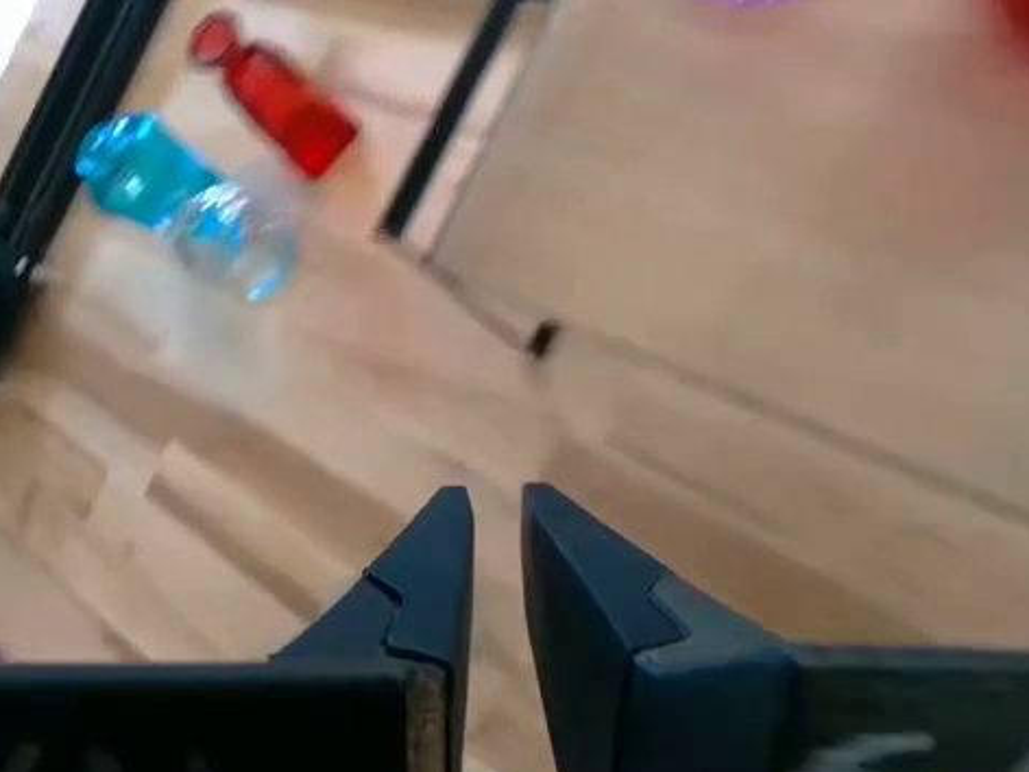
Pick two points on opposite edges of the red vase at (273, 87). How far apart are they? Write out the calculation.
Physical size ≈ 4.3 cm
Endpoints: (245, 114), (296, 66)
Apparent size = √((296 - 245)² + (114 - 66)²) = 70 px
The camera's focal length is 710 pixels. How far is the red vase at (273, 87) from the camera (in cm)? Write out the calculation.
Distance from the camera = focal length × physical size / apparent size = 710 × 4.3 / 70 = 43.6 cm
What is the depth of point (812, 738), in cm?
3.8
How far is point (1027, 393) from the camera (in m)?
0.182
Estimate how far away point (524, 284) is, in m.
0.248
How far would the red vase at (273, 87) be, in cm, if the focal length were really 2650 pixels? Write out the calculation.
Distance from the camera = focal length × physical size / apparent size = 2650 × 4.3 / 70 = 162.8 cm
